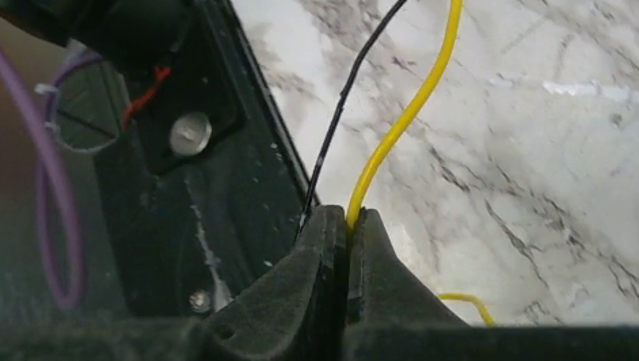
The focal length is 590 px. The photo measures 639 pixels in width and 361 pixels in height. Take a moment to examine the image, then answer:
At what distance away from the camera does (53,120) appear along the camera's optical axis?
1.445 ft

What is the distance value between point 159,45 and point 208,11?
0.041 meters

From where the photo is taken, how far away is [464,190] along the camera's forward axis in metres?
0.282

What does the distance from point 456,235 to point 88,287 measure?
230 mm

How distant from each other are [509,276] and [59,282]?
277 millimetres

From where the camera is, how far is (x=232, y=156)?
1.168ft

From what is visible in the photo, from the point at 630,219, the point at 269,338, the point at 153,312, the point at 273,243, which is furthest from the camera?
the point at 153,312

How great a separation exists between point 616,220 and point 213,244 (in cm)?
21.2

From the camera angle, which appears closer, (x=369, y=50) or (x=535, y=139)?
(x=535, y=139)

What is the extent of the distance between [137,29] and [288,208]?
0.147 metres

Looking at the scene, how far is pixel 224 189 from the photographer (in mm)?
351

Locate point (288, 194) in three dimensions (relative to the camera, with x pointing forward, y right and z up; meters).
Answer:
(0.331, -0.017, -0.008)

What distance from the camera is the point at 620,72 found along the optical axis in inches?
10.29

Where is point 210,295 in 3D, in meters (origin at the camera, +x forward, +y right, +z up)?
(0.331, -0.058, -0.062)

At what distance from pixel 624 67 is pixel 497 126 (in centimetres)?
6.5

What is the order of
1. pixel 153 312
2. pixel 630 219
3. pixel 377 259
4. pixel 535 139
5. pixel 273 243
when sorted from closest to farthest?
1. pixel 377 259
2. pixel 630 219
3. pixel 535 139
4. pixel 273 243
5. pixel 153 312

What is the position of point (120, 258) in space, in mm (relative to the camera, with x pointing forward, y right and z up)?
(371, -119, -47)

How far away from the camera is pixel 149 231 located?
366 millimetres

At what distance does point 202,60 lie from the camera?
1.251 feet

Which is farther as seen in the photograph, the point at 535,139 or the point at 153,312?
the point at 153,312

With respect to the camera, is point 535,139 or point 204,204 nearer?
point 535,139

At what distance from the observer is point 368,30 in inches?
13.26

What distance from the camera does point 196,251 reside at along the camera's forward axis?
13.60 inches
